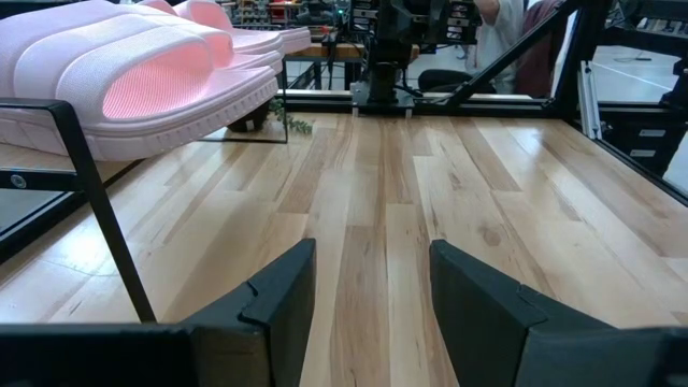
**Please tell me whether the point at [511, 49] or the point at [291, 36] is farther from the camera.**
point at [511, 49]

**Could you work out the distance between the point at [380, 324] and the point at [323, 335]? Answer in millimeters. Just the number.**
45

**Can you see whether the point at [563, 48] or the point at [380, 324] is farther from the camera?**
point at [563, 48]

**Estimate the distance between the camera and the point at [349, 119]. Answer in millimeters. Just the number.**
696

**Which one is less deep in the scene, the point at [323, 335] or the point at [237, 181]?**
point at [323, 335]

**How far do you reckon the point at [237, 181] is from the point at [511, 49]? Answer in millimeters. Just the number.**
547

